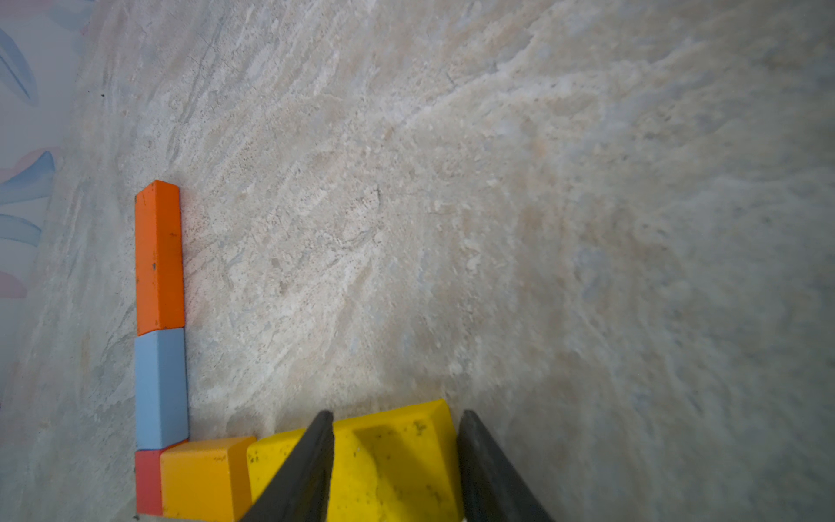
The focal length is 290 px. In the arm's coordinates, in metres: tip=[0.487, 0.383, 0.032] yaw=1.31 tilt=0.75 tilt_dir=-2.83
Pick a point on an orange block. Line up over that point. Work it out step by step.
Orange block: at (161, 301)
Where the gripper would land: (400, 427)
Offset right in the picture ~ -0.157 m
Offset up in the picture ~ 0.038 m
Picture right, in the arm's axes = (cos(yaw), sin(yaw)) = (cos(1.31), sin(1.31)) = (0.258, 0.966)
Picture up, in the arm's axes = (-sin(yaw), cos(yaw)) = (-0.966, 0.258)
Move = offset right * picture right + offset up * picture up = -0.157 * (0.258, 0.966) + 0.038 * (-0.966, 0.258) = (-0.077, -0.142) m
Goal = tip + move = (0.487, 0.383) + (-0.077, -0.142) = (0.410, 0.241) m
Distance to move = sqrt((-0.077)**2 + (-0.142)**2) = 0.162 m
Lined up before moving (within 0.02 m)? 0.162 >= 0.02, so no
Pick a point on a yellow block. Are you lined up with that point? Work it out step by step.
Yellow block: at (204, 468)
Where the gripper would land: (400, 427)
Offset right in the picture ~ -0.103 m
Offset up in the picture ~ -0.035 m
Picture right, in the arm's axes = (cos(yaw), sin(yaw)) = (cos(1.31), sin(1.31)) = (0.258, 0.966)
Picture up, in the arm's axes = (-sin(yaw), cos(yaw)) = (-0.966, 0.258)
Move = offset right * picture right + offset up * picture up = -0.103 * (0.258, 0.966) + (-0.035) * (-0.966, 0.258) = (0.007, -0.109) m
Goal = tip + move = (0.487, 0.383) + (0.007, -0.109) = (0.494, 0.274) m
Distance to move = sqrt(0.007**2 + (-0.109)**2) = 0.109 m
Lined up (within 0.02 m)? 0.109 >= 0.02, so no
